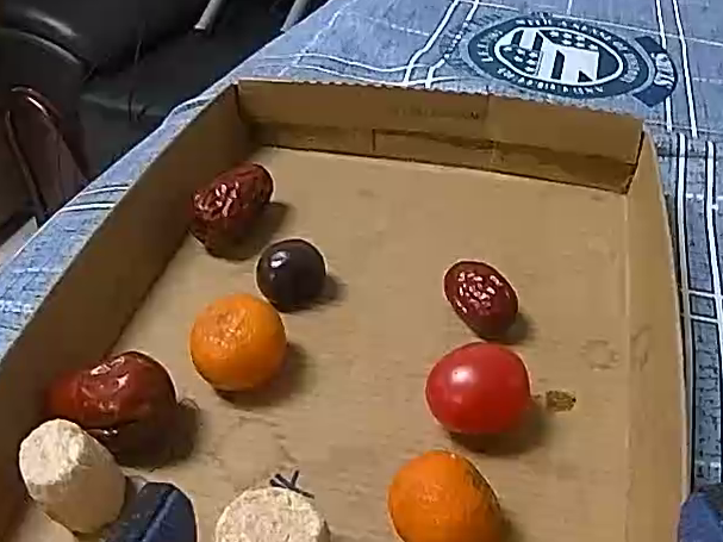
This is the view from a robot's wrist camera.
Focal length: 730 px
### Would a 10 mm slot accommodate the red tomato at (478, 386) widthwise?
No.

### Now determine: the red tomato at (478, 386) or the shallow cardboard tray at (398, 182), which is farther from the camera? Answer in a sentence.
In this photo, of the red tomato at (478, 386) and the shallow cardboard tray at (398, 182), the more distant one is the shallow cardboard tray.

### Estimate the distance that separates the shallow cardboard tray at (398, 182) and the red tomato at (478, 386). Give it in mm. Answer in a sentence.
The direct distance between the shallow cardboard tray at (398, 182) and the red tomato at (478, 386) works out to 144 mm.

